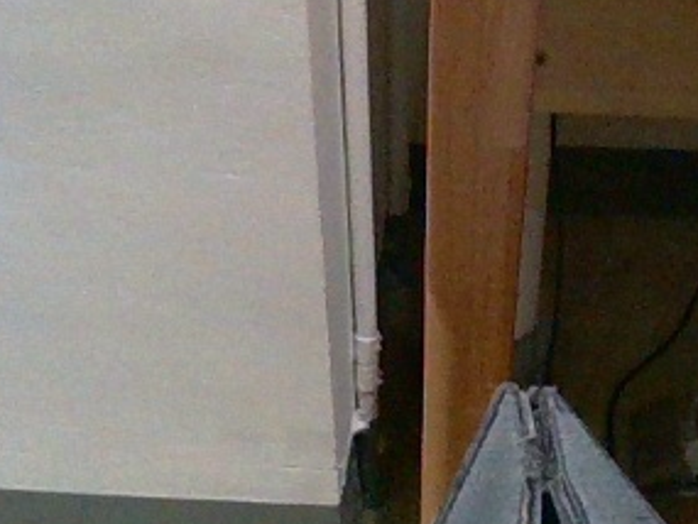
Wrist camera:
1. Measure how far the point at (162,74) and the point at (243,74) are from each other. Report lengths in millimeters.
Just about 57 mm.
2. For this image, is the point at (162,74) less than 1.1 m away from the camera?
yes
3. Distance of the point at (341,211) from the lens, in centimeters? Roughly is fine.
Roughly 80 cm.
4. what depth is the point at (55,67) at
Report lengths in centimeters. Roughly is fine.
Maybe 70 cm.
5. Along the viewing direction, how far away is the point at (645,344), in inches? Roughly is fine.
50 in or so.
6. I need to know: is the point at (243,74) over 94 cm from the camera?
no
